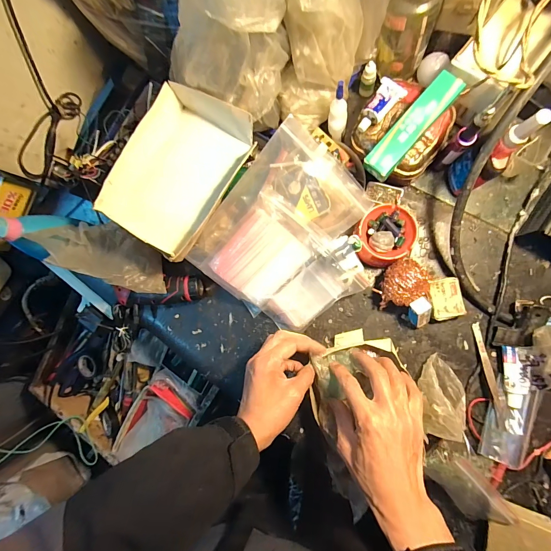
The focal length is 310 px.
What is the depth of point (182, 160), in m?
0.373
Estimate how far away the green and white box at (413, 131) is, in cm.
38.5
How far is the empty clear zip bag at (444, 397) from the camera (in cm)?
41.2
